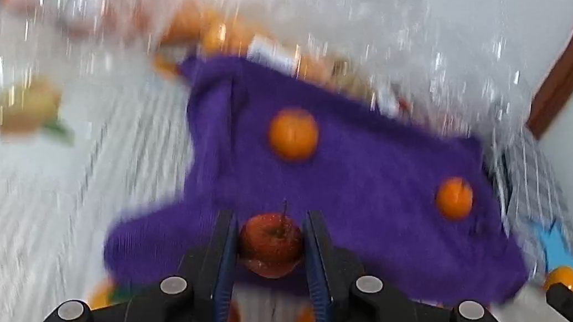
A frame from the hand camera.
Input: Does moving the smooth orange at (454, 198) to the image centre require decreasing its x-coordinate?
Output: Yes.
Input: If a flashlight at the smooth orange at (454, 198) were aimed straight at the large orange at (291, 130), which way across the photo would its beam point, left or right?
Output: Left.
